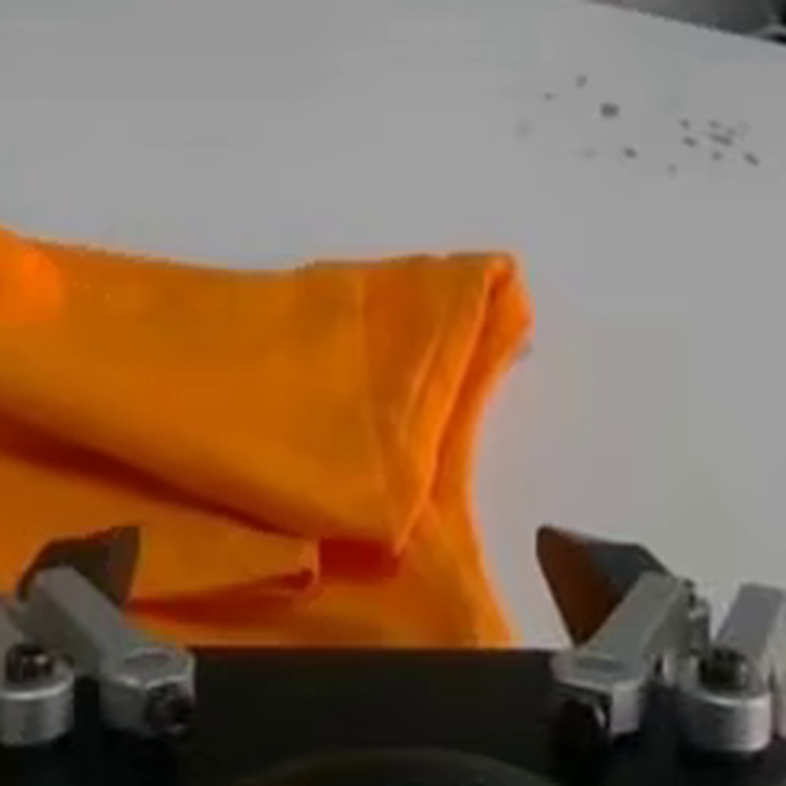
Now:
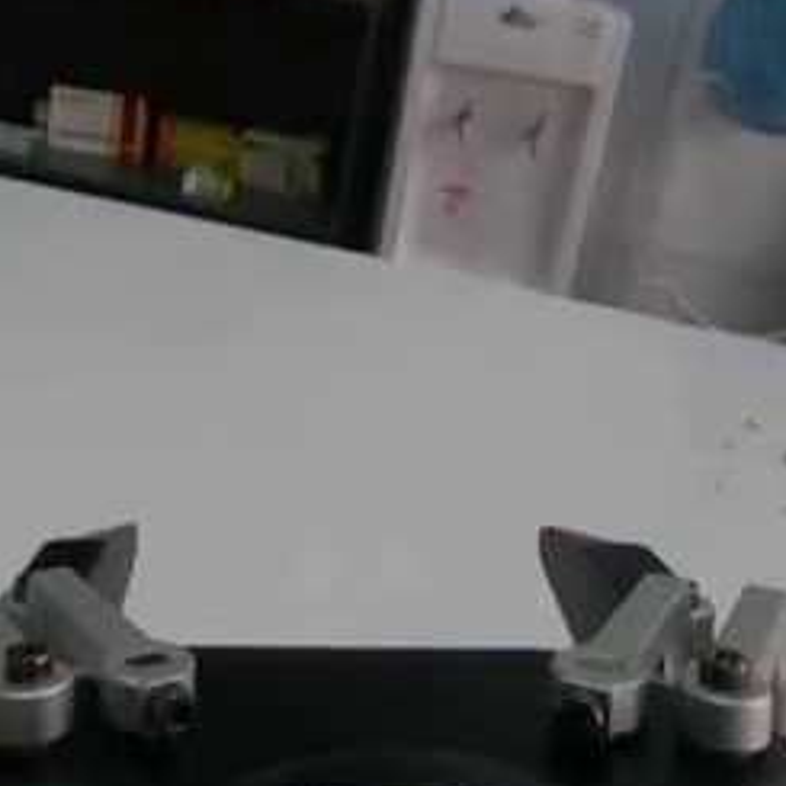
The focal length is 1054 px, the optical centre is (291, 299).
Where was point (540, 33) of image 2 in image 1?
out of view
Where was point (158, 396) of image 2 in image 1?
out of view
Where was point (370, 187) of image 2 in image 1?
out of view
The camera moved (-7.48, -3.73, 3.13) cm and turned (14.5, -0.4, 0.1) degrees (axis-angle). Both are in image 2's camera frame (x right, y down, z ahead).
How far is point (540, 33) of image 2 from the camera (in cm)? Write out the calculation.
Match in image 1: out of view, so can't triangulate
Depth by eye ≈ 147.0 cm
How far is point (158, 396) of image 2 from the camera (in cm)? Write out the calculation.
Match in image 1: out of view, so can't triangulate
Depth by eye ≈ 47.5 cm
